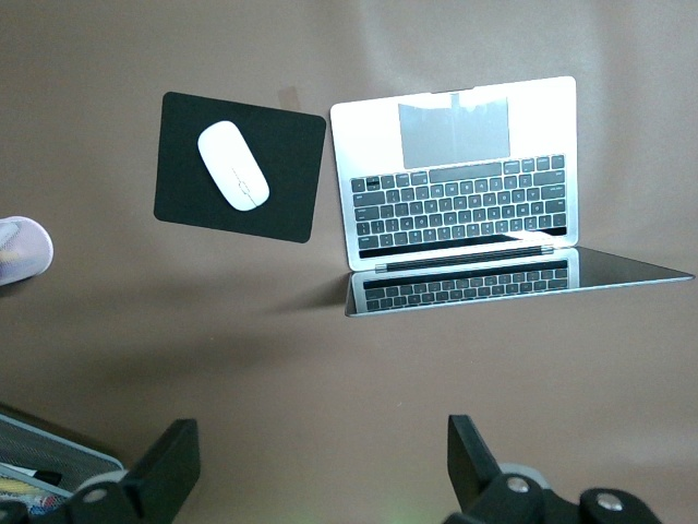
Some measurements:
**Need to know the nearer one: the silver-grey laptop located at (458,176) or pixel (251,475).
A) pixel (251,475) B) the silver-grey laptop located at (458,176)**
B) the silver-grey laptop located at (458,176)

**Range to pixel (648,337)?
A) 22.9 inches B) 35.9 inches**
A) 22.9 inches

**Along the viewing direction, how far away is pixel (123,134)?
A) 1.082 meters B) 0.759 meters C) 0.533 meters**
C) 0.533 meters

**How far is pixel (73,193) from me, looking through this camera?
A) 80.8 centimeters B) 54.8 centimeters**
B) 54.8 centimeters

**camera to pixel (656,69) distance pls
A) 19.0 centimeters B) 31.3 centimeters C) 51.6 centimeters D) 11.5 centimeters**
C) 51.6 centimeters

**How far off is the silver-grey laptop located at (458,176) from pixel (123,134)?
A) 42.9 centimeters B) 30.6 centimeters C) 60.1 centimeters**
A) 42.9 centimeters

